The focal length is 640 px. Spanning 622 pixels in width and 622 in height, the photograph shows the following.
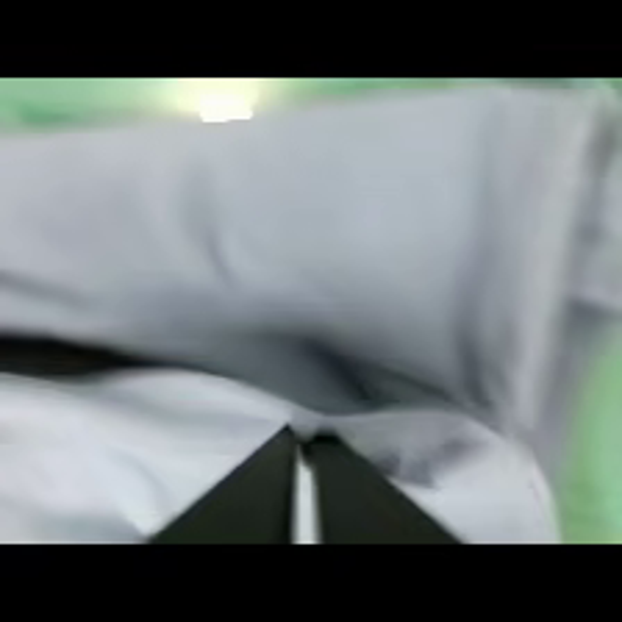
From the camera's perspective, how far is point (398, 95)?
23.2cm

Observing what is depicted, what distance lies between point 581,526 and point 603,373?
67 mm

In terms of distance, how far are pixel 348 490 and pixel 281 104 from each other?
0.557ft

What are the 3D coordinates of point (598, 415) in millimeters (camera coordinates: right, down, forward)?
(128, 27, 249)

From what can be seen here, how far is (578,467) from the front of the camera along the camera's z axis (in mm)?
256

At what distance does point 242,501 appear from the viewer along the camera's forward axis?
0.387 ft

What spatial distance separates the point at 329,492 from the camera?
0.407 ft

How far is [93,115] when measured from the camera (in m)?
0.264

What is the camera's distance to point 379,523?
10.9cm

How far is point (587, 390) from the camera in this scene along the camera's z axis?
0.247 metres

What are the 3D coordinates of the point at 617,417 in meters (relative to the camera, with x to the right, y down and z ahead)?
(0.135, 0.028, 0.248)

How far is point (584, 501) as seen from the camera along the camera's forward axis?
26.0 cm

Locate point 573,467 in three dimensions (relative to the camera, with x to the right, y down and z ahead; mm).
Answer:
(122, 49, 256)

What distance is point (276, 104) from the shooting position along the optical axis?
24.3cm

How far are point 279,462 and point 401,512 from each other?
0.033 metres
